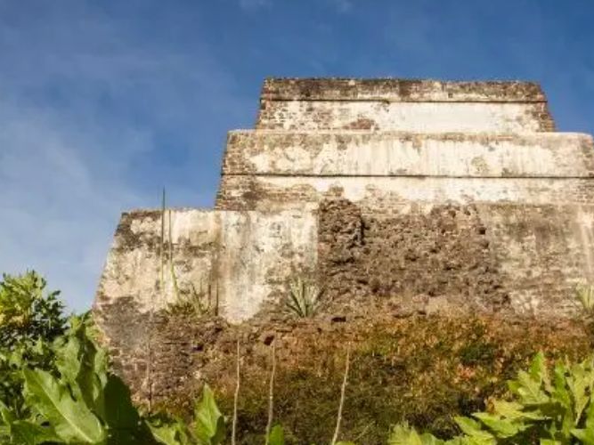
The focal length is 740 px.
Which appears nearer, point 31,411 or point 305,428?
point 31,411

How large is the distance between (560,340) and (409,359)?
1.97 m

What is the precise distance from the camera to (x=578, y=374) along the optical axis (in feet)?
7.57

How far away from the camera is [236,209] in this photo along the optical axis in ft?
39.5

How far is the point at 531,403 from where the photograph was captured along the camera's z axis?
2.17 m

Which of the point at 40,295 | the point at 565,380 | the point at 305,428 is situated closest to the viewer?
the point at 565,380

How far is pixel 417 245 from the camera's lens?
10492 millimetres

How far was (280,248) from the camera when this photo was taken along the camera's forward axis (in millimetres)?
10536

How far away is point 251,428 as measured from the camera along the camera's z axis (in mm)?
7014

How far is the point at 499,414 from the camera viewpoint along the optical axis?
8.22 feet

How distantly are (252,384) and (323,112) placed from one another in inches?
320

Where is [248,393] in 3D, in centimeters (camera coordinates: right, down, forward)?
(-50, 174, 749)

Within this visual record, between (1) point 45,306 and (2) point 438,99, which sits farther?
(2) point 438,99

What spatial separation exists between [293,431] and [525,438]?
15.7 feet

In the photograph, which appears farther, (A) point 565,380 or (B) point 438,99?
(B) point 438,99

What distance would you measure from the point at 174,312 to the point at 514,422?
7654mm

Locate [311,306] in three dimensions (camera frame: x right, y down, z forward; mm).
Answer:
(176, 1073, 9480)

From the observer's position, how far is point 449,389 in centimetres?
723

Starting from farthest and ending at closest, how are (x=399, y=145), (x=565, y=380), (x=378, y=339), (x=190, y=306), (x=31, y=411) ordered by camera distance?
(x=399, y=145) → (x=190, y=306) → (x=378, y=339) → (x=565, y=380) → (x=31, y=411)

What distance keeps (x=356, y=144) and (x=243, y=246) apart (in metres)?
4.08

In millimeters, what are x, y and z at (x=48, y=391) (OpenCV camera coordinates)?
(-445, 302, 1303)

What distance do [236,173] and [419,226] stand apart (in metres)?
3.93

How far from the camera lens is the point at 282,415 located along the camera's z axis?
7082mm
